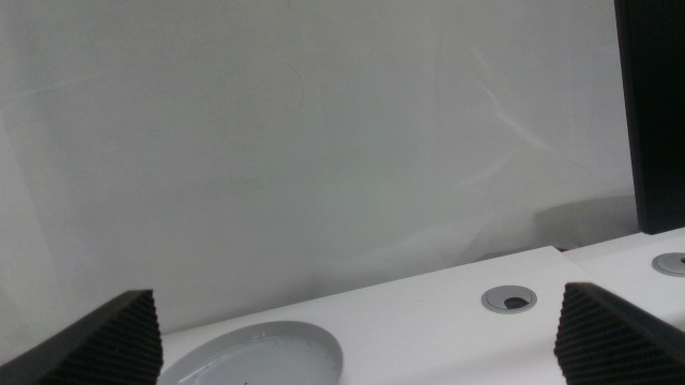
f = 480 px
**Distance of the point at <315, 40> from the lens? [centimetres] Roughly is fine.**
~55 cm

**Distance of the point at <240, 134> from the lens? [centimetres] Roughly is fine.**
~56 cm

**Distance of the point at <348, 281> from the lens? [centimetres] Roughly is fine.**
~64 cm

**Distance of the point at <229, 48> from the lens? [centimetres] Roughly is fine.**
~54 cm

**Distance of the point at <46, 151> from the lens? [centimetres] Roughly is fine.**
~53 cm

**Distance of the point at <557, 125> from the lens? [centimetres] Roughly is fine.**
~65 cm

